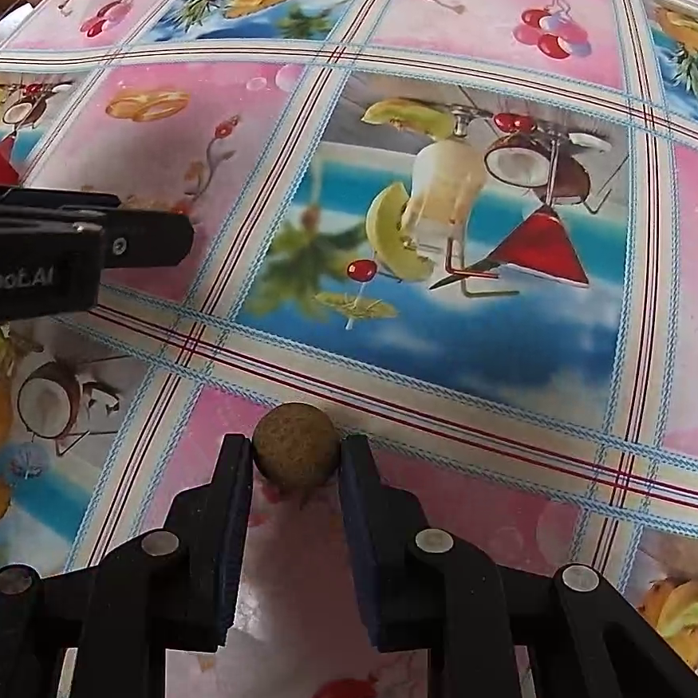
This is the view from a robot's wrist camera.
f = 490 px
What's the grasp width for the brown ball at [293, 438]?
2.1 cm
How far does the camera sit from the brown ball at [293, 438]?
11.4 cm
